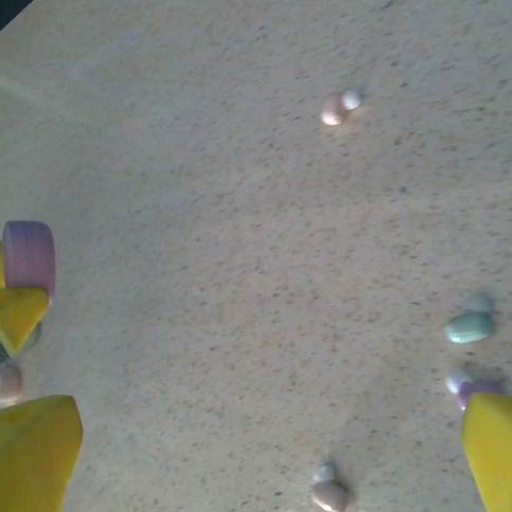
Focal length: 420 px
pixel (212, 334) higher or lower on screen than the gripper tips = higher
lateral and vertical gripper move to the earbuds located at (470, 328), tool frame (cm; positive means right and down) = (10, 5)
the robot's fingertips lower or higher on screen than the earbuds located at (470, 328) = lower
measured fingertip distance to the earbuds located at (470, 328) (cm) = 15
